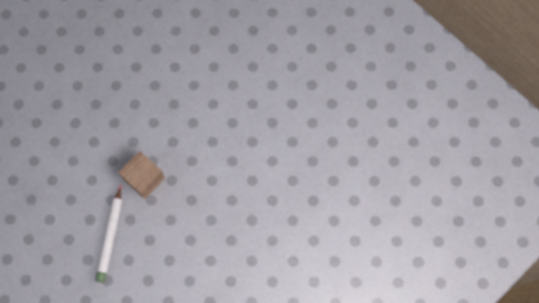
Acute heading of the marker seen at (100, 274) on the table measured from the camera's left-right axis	80 degrees
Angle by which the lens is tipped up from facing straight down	16 degrees
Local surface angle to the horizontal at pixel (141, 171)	0 degrees
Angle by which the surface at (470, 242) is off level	0 degrees
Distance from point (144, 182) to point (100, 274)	5.0 inches
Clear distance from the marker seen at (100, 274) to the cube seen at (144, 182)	0.3 inches
